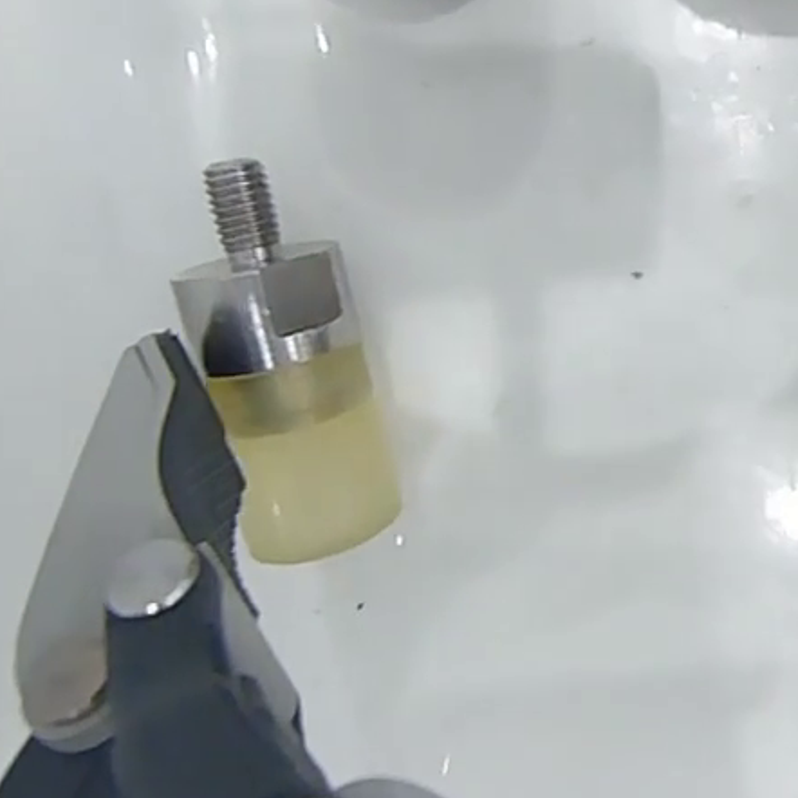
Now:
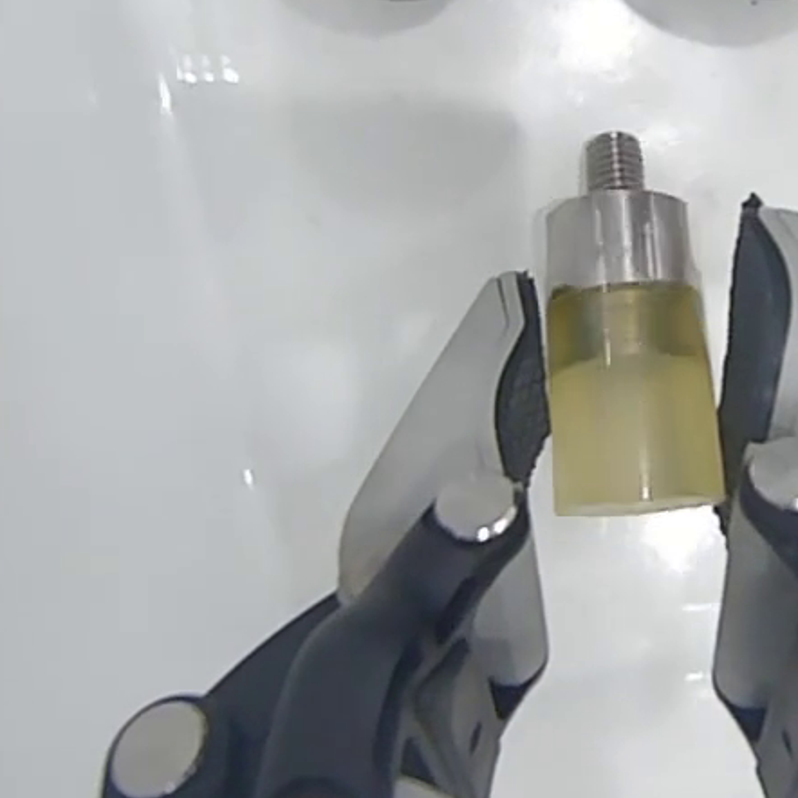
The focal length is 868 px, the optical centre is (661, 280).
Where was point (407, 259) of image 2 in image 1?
[433, 252]
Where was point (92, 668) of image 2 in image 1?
hidden
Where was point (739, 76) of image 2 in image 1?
[786, 72]
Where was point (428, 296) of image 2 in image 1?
[454, 292]
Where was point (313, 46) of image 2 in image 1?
[344, 33]
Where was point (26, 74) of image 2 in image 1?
[74, 57]
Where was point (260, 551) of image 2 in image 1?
hidden
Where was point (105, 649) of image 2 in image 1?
hidden
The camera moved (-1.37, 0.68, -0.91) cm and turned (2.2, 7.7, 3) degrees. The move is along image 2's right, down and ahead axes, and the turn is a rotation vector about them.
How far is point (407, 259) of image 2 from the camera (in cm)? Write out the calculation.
Same point in image 1: (433, 252)
Lens distortion: small
Without the rotation = (433, 252) rotated by (-2.2, -7.7, -3) degrees = (303, 301)
Disparity in x = 303 - 407 = -104 px
Pixels from centre = 303 - 661 = -358 px
Depth = (focal length * move right - pixels from centre * move ahead) / disparity = (868 * (-1.37) - (-358) * (-0.91)) / (-104) = (-1189.16 - 325.78) / (-104) = -1514.94 / (-104) = 14.6 cm
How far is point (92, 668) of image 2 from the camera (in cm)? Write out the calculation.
Same point in image 1: hidden, so can't triangulate
Estimated depth: about 15.1 cm
